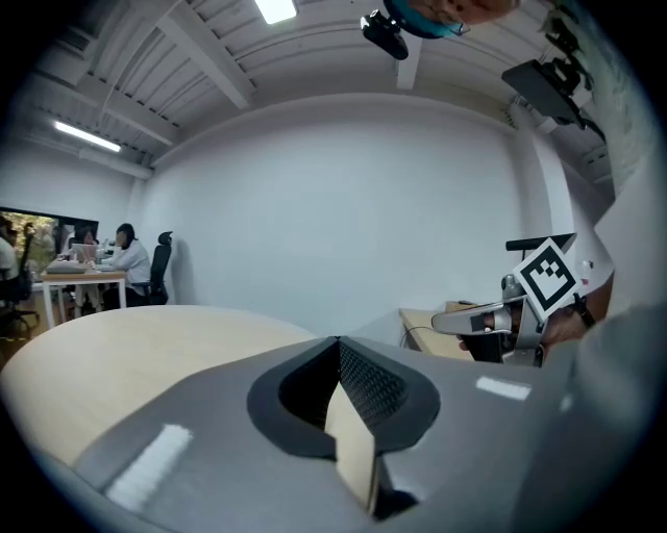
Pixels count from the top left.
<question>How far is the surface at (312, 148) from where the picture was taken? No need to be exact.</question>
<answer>1186 millimetres</answer>
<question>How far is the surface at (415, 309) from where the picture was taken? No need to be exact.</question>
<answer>1069 millimetres</answer>
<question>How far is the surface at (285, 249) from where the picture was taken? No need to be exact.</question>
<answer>1233 millimetres</answer>
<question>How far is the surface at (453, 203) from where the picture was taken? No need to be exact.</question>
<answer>1011 millimetres</answer>
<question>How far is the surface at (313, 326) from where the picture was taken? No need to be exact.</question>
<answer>1196 millimetres</answer>
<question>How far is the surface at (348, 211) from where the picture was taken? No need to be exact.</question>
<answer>1151 millimetres</answer>
